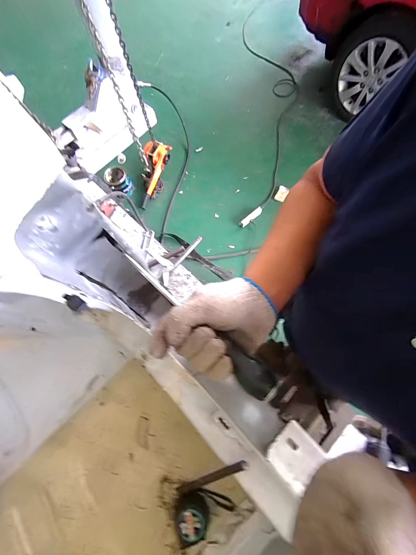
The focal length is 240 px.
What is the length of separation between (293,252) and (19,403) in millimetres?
638

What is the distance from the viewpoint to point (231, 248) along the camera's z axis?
1560mm

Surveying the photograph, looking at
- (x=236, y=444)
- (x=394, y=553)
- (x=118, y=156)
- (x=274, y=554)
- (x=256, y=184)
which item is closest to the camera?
(x=394, y=553)

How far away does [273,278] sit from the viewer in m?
0.293

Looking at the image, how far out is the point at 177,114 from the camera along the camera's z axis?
181.3 centimetres

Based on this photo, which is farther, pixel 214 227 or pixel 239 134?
pixel 239 134

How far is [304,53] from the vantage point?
203.6 cm

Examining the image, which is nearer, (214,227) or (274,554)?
(274,554)

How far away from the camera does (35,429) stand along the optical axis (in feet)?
1.672

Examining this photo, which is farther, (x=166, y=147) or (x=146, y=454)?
(x=166, y=147)

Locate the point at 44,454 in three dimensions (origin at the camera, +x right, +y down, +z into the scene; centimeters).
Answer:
(-34.0, 36.9, 49.6)

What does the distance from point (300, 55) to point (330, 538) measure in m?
2.903

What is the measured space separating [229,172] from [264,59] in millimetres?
1226

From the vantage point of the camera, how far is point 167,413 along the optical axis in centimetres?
52.0

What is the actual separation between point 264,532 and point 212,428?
24.8cm

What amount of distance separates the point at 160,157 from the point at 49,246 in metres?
1.659

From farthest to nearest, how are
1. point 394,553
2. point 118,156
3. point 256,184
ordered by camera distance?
1. point 256,184
2. point 118,156
3. point 394,553

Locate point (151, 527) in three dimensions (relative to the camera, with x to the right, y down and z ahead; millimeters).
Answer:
(-111, 492, 469)

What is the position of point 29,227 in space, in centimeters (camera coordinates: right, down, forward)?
(-15.9, -4.4, 21.2)

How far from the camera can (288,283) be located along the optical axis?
0.963ft

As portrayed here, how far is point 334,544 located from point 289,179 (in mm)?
1857

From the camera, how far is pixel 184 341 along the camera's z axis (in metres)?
0.262

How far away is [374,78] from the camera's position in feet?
5.008
